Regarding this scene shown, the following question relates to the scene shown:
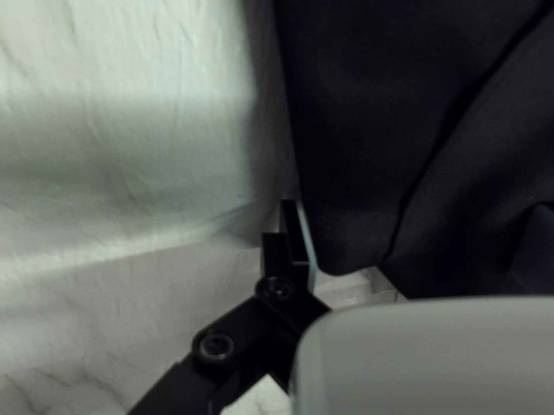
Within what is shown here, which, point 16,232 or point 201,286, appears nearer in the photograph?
point 16,232

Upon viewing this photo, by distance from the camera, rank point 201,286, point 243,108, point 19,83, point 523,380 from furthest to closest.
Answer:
point 201,286 → point 243,108 → point 19,83 → point 523,380

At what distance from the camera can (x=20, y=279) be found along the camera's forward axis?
139 millimetres

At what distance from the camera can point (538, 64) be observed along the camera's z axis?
0.13 m

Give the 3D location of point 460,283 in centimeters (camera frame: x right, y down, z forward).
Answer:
(7.4, 3.1, 17.2)

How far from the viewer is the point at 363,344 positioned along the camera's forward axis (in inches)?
2.90

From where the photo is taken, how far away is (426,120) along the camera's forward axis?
132 millimetres

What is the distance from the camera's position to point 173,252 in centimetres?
15.2

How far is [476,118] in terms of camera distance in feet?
0.44

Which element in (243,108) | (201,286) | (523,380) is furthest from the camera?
(201,286)

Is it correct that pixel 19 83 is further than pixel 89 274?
No

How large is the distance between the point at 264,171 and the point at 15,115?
0.08 m

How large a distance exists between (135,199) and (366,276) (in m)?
0.11

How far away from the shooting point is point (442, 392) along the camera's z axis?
0.07 metres

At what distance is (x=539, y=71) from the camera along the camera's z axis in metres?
0.13

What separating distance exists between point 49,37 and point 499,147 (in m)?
0.14

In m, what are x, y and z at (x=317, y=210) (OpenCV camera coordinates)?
(0.014, 0.001, 0.141)

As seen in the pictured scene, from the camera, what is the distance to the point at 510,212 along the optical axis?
154mm

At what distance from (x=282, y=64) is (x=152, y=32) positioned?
37mm

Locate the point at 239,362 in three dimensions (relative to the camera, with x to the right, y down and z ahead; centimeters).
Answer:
(-0.9, 3.6, 9.5)

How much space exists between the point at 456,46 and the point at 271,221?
8.3 cm

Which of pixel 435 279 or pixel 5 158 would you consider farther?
pixel 435 279

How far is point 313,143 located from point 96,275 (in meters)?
0.09
